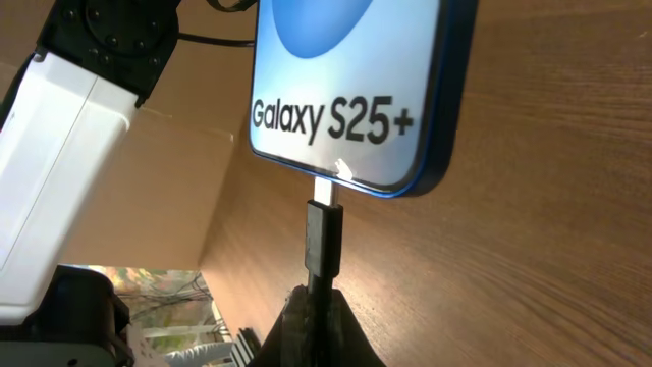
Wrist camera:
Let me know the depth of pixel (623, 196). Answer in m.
Roughly 0.254 m.
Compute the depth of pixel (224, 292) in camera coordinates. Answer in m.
Roughly 0.775 m.
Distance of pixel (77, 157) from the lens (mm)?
Roughly 209 mm.
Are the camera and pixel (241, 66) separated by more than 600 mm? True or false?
True.
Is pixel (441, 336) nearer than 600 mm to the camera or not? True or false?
True.
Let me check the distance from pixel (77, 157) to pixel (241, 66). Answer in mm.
Roughly 696 mm.
